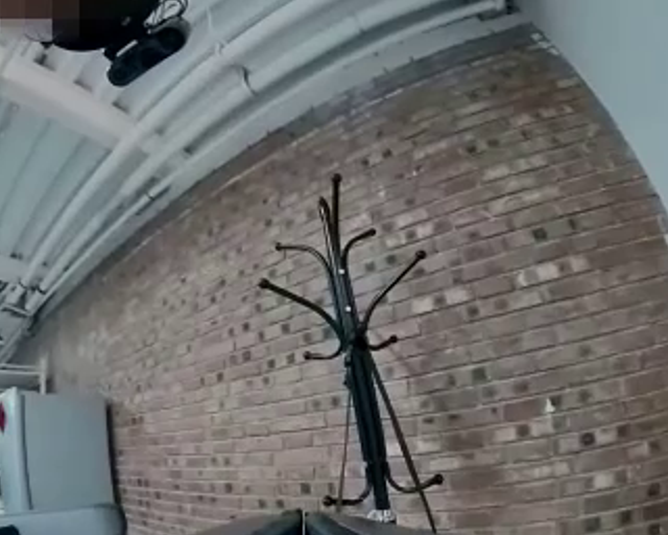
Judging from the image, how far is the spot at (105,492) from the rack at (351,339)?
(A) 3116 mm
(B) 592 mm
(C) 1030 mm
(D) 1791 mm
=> D
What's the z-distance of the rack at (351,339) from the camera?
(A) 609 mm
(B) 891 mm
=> A
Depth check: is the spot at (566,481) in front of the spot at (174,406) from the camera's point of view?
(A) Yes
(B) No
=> A
